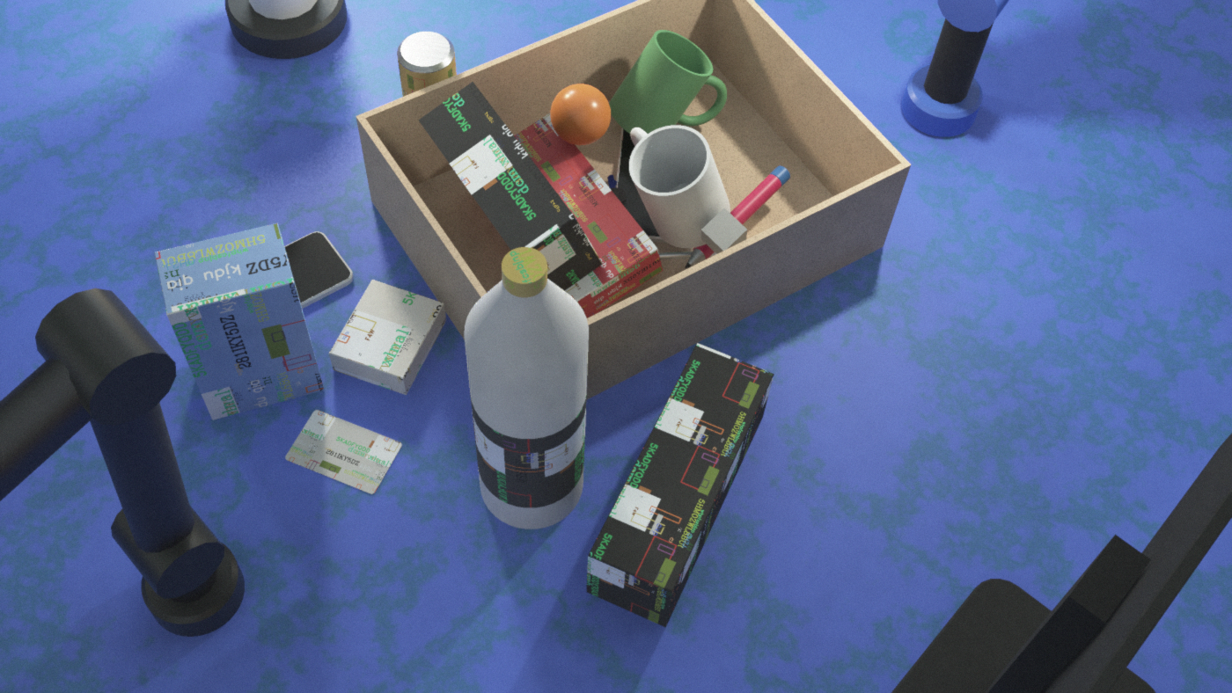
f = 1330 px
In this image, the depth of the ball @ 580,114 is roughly 1.22 meters.
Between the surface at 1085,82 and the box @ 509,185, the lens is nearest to the box @ 509,185.
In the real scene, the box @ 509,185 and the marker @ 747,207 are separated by 0.24 meters, point to point.
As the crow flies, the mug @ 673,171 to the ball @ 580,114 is 0.10 meters.
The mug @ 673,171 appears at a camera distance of 1.23 meters.
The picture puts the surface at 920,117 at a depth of 1.35 meters.
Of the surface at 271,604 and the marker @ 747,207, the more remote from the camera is the marker @ 747,207.
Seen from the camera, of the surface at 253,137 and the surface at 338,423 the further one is the surface at 253,137.
